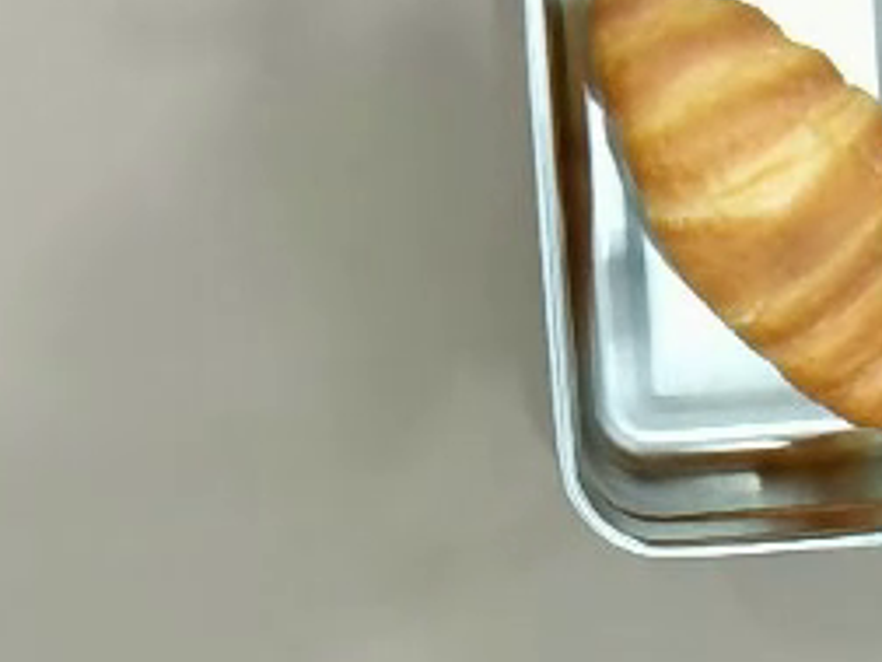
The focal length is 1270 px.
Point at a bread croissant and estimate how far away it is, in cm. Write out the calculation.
Pixel: (768, 166)
Edges: (679, 273), (859, 92)
Size in the image = sqrt((859 - 679)**2 + (273 - 92)**2) = 255 px
Actual size ~ 6.8 cm
Distance from the camera = focal length * actual size / size in the image = 1270 * 6.8 / 255 = 33.9 cm
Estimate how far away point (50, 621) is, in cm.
40.7
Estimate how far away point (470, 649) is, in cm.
40.2
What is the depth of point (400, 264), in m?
0.368
